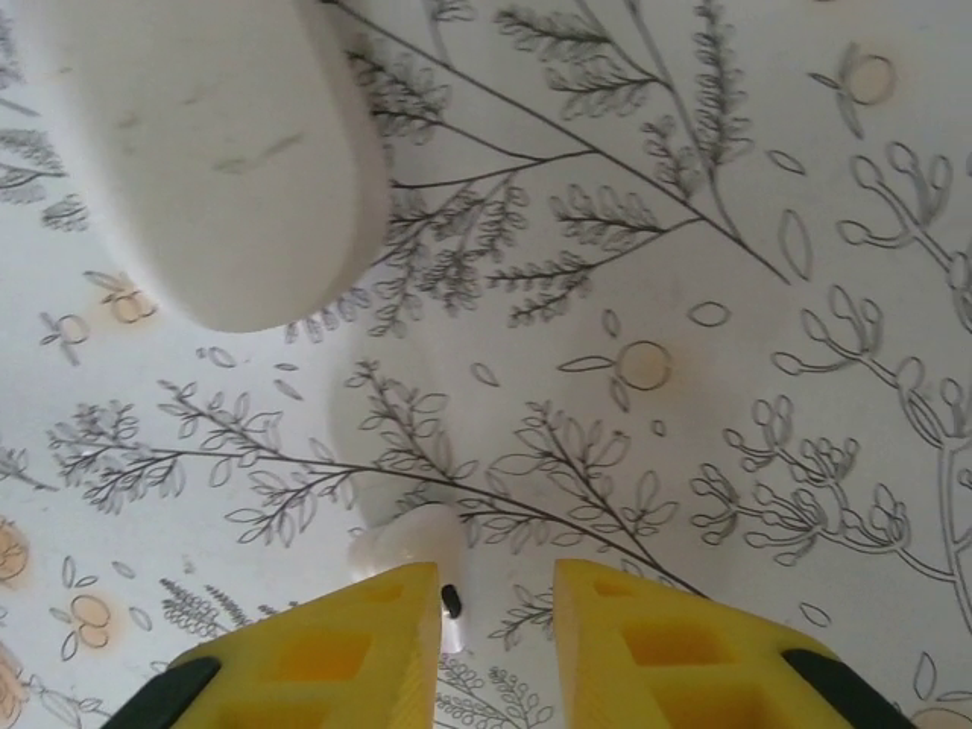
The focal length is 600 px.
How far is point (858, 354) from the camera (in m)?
0.098
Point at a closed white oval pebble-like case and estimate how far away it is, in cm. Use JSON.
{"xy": [199, 152], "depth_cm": 7.6}
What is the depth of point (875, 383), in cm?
9.9
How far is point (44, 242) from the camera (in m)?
0.110
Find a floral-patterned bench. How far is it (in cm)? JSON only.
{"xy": [760, 304], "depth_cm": 9.8}
